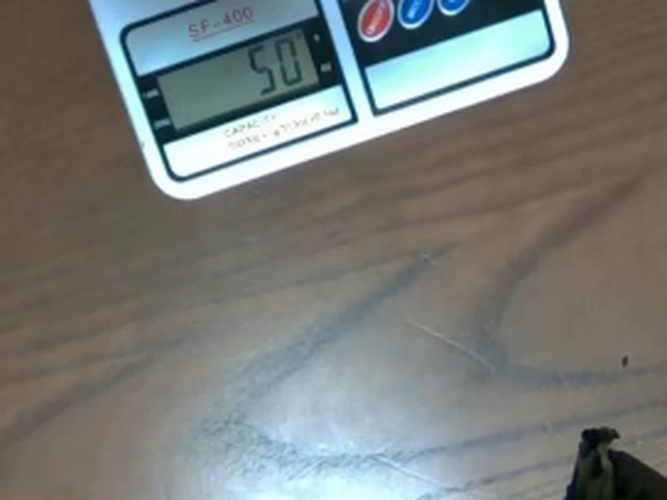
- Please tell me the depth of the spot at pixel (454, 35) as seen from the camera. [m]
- 0.273m or so.
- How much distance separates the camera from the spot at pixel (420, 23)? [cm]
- Around 27.1cm.
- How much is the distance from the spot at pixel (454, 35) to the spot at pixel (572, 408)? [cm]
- 14.3cm or so.
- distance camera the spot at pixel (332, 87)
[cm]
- About 27.1cm from the camera.
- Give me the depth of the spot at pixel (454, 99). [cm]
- Estimated at 27.7cm.
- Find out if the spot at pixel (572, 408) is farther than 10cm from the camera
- yep
